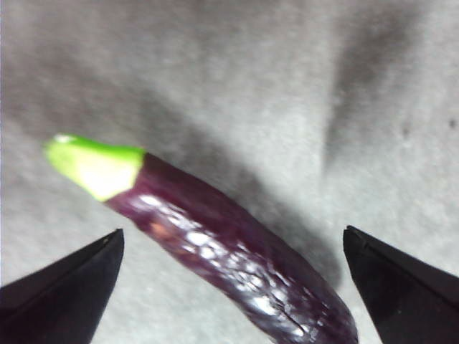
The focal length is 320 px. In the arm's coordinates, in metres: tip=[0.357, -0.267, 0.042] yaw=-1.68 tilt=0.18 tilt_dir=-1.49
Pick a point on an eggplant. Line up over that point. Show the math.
Eggplant: pixel (229, 259)
Where the gripper would land: (234, 236)
Error right in the image ≈ -0.002 m
Error up in the image ≈ -0.009 m
Image right, in the arm's axes = (cos(yaw), sin(yaw)) = (cos(-1.68), sin(-1.68)) = (-0.109, -0.994)
Image up, in the arm's axes = (-sin(yaw), cos(yaw)) = (0.994, -0.109)
Move = error right · image right + error up · image up = -0.002 · (-0.109, -0.994) + (-0.009) · (0.994, -0.109) = (-0.009, 0.003) m
Goal = tip + move = (0.357, -0.267) + (-0.009, 0.003) = (0.348, -0.264) m
Length of the move = √((-0.009)² + 0.003²) = 0.009 m
Lined up to begin with (within 0.02 m)? 0.009 < 0.02, so yes
